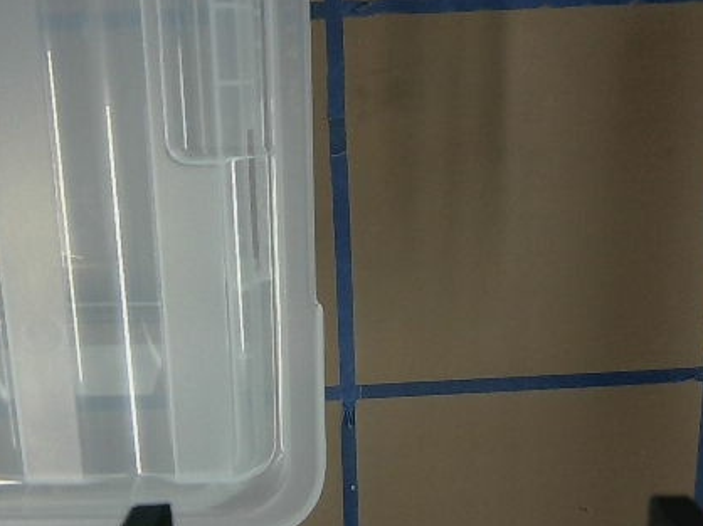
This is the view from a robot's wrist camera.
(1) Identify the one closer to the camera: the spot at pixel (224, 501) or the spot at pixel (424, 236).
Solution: The spot at pixel (224, 501).
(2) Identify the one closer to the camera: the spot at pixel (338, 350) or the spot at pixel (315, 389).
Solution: The spot at pixel (315, 389).
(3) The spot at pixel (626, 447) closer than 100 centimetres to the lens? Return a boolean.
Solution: True
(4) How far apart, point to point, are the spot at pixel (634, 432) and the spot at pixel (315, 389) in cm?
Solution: 28.5 centimetres.
